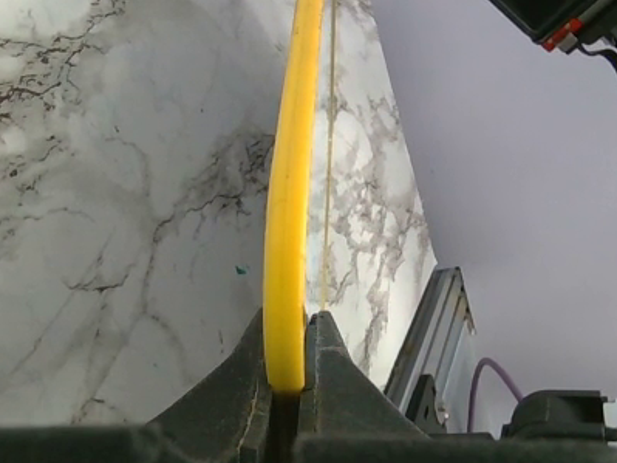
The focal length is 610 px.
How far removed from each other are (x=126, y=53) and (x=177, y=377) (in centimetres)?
13.3

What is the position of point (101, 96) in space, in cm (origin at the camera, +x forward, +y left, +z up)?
(23.1, 7.8, 5.1)

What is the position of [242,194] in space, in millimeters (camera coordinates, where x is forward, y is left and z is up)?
(314, 34, 19)

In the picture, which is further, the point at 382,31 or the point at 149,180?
the point at 382,31

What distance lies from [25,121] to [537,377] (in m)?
0.71

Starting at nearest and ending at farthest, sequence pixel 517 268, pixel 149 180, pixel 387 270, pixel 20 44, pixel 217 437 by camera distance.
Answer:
pixel 217 437 → pixel 20 44 → pixel 149 180 → pixel 387 270 → pixel 517 268

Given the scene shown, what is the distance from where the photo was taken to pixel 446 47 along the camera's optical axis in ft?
2.07

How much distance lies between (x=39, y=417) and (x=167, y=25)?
17.9 cm

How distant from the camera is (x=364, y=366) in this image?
1.409ft

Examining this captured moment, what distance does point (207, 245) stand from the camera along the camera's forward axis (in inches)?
10.97

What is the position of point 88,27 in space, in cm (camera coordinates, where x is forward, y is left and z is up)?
(23.2, 8.3, 7.7)

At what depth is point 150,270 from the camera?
24.0 cm

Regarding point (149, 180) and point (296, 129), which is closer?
point (296, 129)

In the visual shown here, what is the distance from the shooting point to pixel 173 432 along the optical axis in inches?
2.90

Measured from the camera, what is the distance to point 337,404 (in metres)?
0.09

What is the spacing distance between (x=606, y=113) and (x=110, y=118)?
1.764 feet

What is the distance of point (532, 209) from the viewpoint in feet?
2.20

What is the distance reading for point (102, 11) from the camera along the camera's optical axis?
241 millimetres

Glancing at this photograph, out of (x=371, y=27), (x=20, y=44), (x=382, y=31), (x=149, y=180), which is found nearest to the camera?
(x=20, y=44)

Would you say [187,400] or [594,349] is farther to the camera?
[594,349]

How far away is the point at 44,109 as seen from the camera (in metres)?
0.21

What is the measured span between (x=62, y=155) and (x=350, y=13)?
38.4 centimetres

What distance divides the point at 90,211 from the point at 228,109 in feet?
0.39
